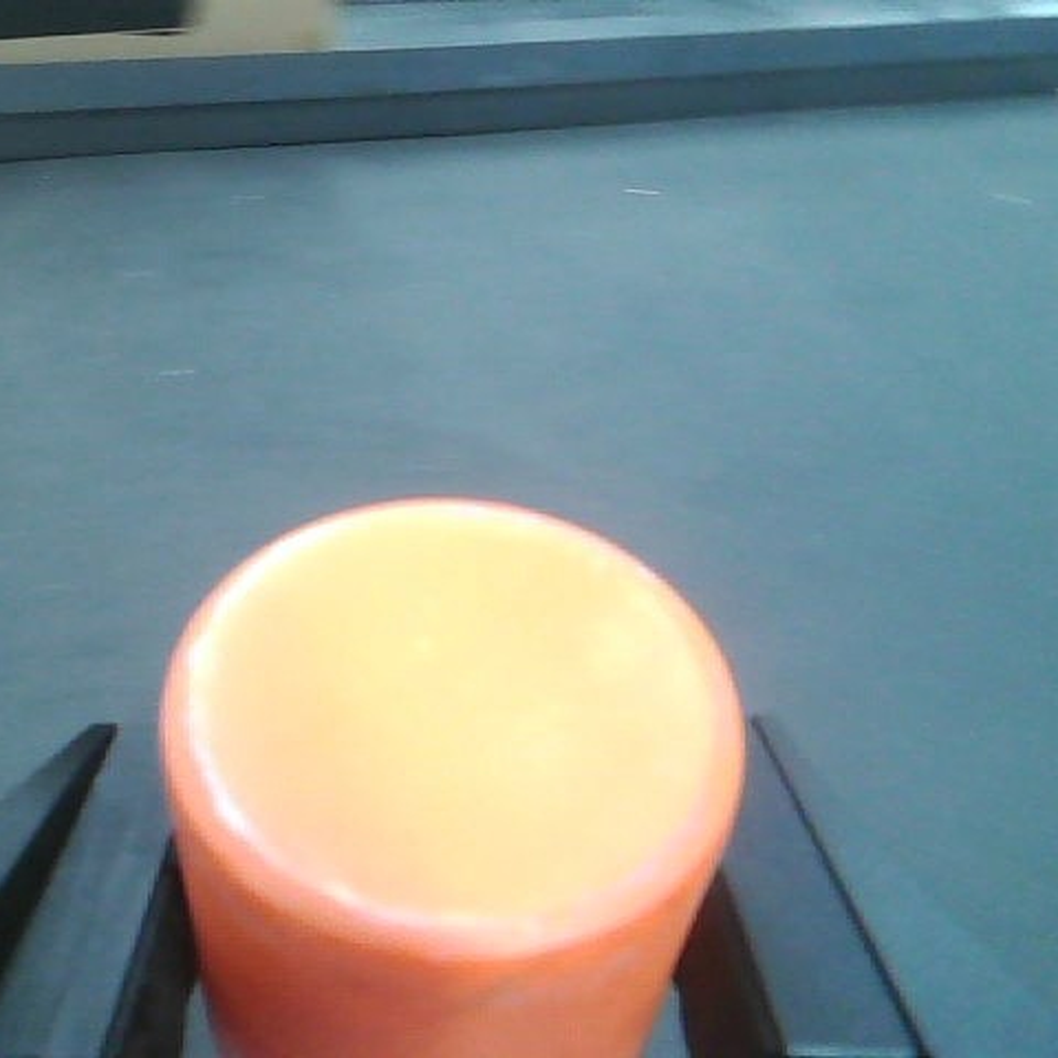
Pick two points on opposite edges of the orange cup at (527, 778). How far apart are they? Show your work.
Physical span ≈ 4.5 cm
Edges: (166, 778), (743, 778)
Span in pixels = 743 − 166 = 577 px
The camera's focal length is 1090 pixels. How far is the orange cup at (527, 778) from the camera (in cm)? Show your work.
Distance = focal length × physical span ÷ span in pixels = 1090 × 4.5 ÷ 577 = 8.5 cm
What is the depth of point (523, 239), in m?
0.81
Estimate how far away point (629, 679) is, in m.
0.09
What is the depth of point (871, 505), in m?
0.62
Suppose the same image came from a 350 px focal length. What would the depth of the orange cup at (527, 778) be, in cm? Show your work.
Distance = focal length × physical span ÷ span in pixels = 350 × 4.5 ÷ 577 = 2.7 cm
